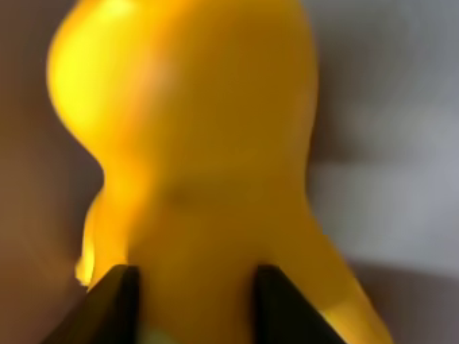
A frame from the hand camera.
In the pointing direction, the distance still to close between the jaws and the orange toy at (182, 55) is 5 millimetres.
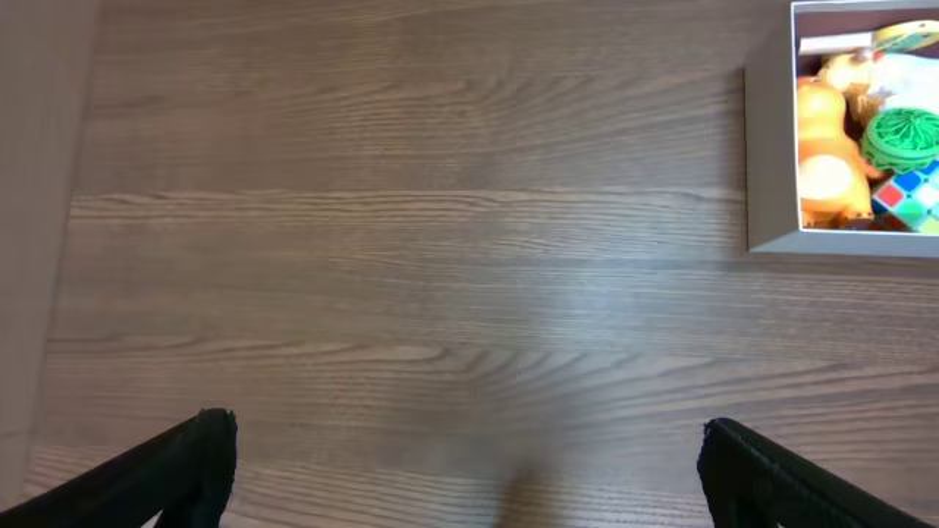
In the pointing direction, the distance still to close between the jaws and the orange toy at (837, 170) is 306 millimetres.
